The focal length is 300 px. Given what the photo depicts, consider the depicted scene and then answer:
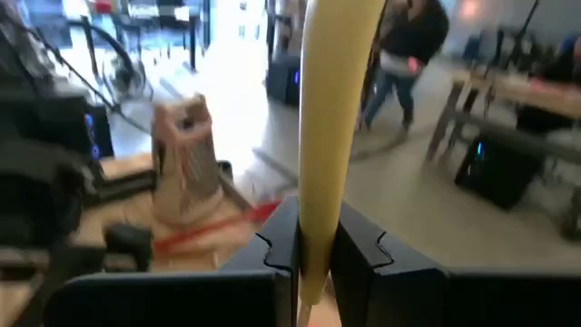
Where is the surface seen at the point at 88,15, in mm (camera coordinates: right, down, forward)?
(-2196, -1602, 3203)

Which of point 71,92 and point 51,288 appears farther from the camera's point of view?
point 71,92

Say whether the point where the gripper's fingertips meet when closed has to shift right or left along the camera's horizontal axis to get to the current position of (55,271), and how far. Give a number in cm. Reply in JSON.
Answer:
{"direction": "left", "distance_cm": 18.2}

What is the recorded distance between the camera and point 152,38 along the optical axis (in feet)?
11.927

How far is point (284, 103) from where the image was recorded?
3.748 m

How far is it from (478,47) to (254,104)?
9.940 feet

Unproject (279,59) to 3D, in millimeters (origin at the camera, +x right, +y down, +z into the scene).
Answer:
(-118, -1256, 3617)

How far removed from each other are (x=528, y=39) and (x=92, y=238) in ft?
12.463

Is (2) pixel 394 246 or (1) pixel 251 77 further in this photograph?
(1) pixel 251 77

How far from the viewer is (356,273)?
0.228ft

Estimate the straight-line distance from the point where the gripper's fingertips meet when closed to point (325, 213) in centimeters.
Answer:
3.3

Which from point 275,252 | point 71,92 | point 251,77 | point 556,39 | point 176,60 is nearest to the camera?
point 275,252

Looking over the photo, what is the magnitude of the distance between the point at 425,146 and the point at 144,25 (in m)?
3.544

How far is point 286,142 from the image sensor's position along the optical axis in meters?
2.884

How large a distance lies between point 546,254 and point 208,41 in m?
4.197

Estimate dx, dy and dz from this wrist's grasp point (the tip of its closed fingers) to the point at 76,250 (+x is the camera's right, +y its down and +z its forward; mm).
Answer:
(-176, 50, 118)

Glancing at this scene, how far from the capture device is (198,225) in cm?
62.9

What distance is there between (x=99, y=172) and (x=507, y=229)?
2617 millimetres

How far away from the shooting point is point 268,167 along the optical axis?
2.456 m

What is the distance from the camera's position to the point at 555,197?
91.52 inches

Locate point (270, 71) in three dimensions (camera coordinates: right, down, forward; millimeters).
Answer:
(-236, -1147, 3736)

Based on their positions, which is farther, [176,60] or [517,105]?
[176,60]

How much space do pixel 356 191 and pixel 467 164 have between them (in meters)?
1.028

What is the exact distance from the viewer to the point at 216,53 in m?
4.266

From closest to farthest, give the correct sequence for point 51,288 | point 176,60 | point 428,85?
point 51,288, point 176,60, point 428,85

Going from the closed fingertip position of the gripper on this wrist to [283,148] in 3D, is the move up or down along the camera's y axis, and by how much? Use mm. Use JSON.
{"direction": "up", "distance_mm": 145}

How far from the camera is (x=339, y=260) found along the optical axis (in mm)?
83
